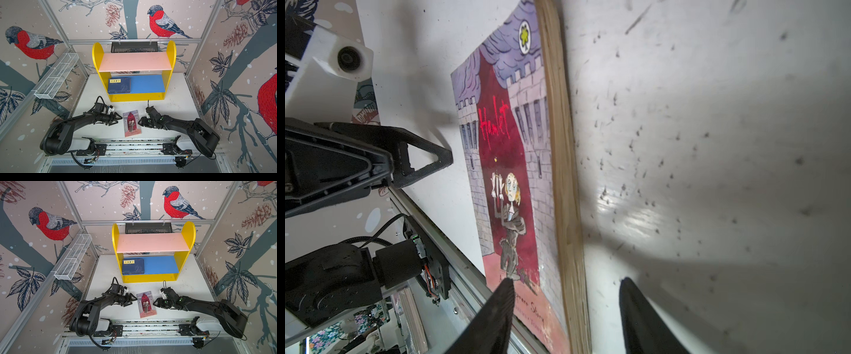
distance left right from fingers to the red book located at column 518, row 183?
3.1cm left.
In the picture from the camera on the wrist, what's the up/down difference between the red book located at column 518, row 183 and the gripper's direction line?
2.2cm up.
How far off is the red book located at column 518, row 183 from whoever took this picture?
13.3cm.
